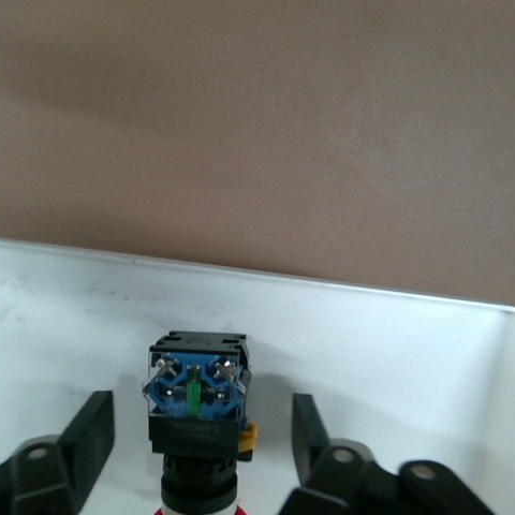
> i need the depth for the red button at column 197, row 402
14.5 cm.
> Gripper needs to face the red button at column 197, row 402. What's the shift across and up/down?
0.1 cm left and 1.2 cm up.
